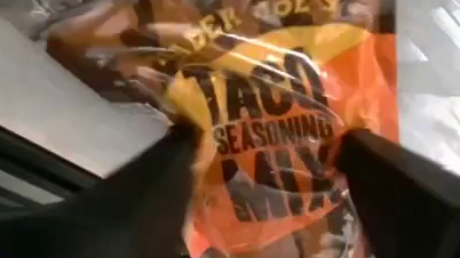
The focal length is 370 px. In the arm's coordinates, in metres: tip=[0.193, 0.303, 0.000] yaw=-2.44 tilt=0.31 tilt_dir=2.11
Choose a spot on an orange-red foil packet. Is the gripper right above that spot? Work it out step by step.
Orange-red foil packet: pixel (264, 109)
Going straight down, the gripper lands at: (269, 139)
Offset right in the image ≈ -0.002 m
Offset up in the image ≈ 0.016 m
Image right, in the arm's axes = (cos(yaw), sin(yaw)) = (cos(-2.44), sin(-2.44)) = (-0.764, -0.645)
Image up, in the arm's axes = (-sin(yaw), cos(yaw)) = (0.645, -0.764)
Move = offset right * image right + offset up * image up = -0.002 * (-0.764, -0.645) + 0.016 * (0.645, -0.764) = (0.012, -0.011) m
Target = tip + move = (0.193, 0.303) + (0.012, -0.011) = (0.205, 0.292) m
Length of the move = sqrt(0.012^2 + (-0.011)^2) = 0.016 m
Lined up (within 0.02 m)? 0.016 < 0.02, so yes
